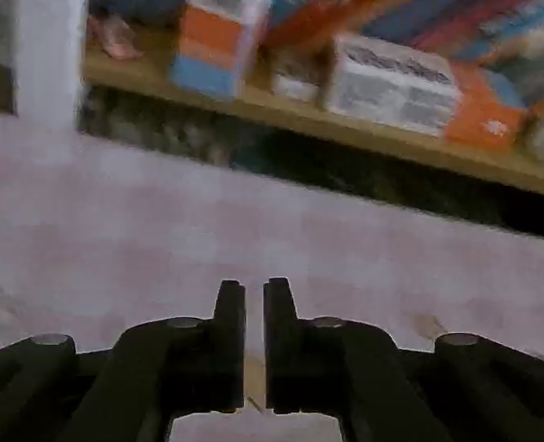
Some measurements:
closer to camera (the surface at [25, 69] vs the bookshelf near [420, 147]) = surface at [25, 69]
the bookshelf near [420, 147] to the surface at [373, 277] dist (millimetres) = 95
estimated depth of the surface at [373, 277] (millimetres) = 357
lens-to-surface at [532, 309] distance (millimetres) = 371
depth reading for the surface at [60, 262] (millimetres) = 307
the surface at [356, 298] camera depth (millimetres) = 341
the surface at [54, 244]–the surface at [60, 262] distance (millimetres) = 13
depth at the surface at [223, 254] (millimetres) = 340
